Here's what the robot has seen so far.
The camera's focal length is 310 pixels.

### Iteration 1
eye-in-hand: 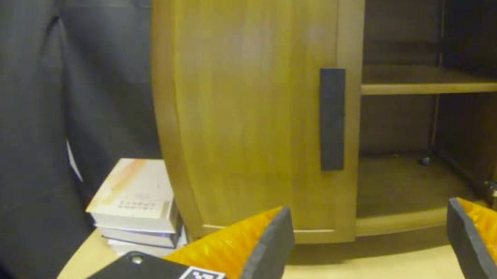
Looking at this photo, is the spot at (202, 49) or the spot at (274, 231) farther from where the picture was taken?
It would be the spot at (202, 49).
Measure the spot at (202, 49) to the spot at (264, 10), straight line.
~10.3 cm
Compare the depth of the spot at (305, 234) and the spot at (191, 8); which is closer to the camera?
The spot at (191, 8) is nearer the lens.
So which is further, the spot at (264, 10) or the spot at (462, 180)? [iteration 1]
The spot at (462, 180) lies farther out.

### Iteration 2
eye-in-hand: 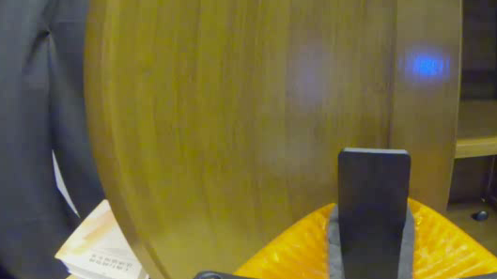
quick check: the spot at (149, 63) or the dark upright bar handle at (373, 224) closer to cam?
Looks like the dark upright bar handle at (373, 224).
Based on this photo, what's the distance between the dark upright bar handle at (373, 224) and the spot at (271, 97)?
Best guess: 10.3 cm.
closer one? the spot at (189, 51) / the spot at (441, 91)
The spot at (441, 91) is nearer the lens.
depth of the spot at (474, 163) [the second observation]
Maybe 53.3 cm.

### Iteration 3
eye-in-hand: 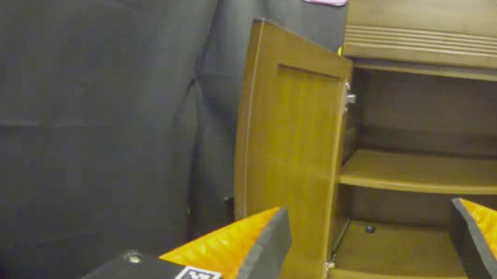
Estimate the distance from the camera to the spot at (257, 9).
I'd say 104.8 cm.
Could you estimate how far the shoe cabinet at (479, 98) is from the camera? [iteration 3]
About 62.4 cm.
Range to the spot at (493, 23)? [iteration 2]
Roughly 40.4 cm.
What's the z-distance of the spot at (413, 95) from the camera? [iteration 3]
Its depth is about 71.0 cm.
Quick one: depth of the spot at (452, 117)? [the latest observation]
It's roughly 67.1 cm from the lens.
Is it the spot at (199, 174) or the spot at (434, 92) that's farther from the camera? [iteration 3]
I'd go with the spot at (199, 174).
